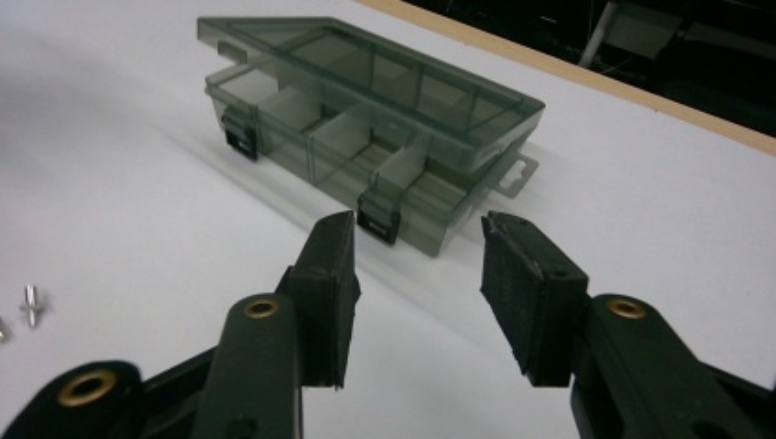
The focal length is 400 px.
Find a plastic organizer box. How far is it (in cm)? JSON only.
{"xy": [418, 222], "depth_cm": 22.1}
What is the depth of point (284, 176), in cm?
27.3
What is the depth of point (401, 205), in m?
0.215
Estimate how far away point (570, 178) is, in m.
0.297
